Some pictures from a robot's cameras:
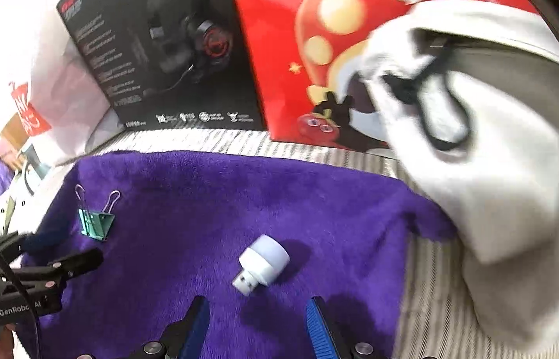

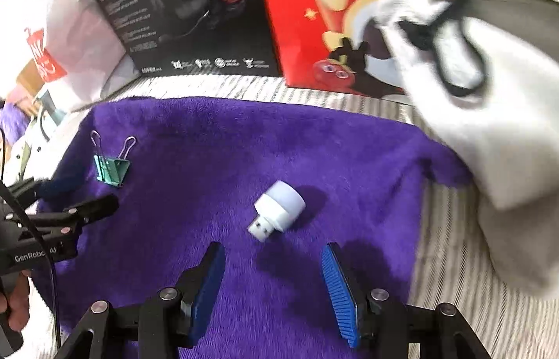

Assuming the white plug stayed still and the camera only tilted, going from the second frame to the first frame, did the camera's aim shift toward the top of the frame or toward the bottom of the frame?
Toward the top of the frame
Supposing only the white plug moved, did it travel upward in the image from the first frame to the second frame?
Yes
